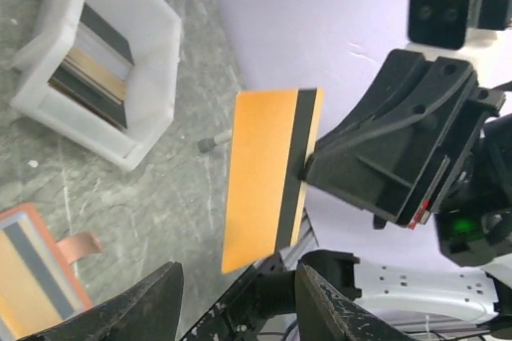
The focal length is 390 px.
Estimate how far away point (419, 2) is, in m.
0.248
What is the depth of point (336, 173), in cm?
20.1
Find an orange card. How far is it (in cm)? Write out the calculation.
Pixel: (264, 182)
Edge pixels: (262, 258), (280, 89)
Span in the image = √((280 - 262)² + (258 - 89)²) = 170 px
Real span ≈ 8.4 cm
Distance = focal length × real span / span in the image = 390 × 8.4 / 170 = 19.3 cm
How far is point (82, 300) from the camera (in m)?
0.332
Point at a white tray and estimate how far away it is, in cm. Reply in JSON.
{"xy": [150, 83], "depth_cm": 40.3}
